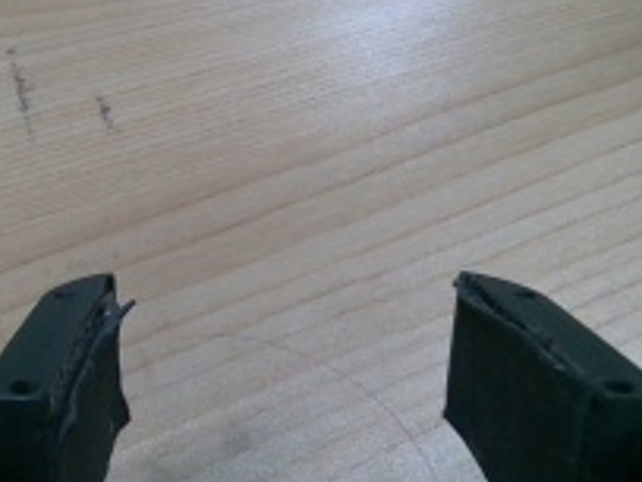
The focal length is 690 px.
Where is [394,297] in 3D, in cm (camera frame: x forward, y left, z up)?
(15.6, -1.6, -1.3)

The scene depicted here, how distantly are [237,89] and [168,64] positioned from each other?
2.4cm

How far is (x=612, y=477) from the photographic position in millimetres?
75

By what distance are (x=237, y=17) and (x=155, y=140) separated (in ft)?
0.183

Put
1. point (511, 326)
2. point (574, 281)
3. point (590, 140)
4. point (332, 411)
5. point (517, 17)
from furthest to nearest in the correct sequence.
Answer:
point (517, 17), point (590, 140), point (574, 281), point (332, 411), point (511, 326)

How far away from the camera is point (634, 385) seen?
7.5 cm

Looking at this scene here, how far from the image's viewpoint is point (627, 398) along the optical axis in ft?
0.241

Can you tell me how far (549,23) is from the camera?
0.714ft

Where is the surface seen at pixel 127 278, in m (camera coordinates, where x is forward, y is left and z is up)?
(0.153, 0.045, -0.009)

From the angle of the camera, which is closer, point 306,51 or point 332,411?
point 332,411

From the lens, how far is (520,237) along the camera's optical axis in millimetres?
168

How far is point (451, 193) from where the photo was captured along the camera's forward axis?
0.175 metres

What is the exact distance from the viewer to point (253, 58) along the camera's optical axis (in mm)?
202

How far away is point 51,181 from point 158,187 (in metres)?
0.028

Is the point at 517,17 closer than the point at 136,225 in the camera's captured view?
No

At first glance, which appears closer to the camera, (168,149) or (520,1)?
(168,149)

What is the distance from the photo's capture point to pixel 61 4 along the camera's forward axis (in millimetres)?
214

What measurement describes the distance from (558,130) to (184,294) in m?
0.107

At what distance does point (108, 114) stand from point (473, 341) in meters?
0.128

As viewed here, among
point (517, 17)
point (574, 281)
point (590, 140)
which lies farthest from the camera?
point (517, 17)

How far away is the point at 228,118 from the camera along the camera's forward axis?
0.612 feet

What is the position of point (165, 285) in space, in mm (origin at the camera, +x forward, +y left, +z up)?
(153, 36, -10)

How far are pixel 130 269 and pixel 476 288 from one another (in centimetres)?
8.7
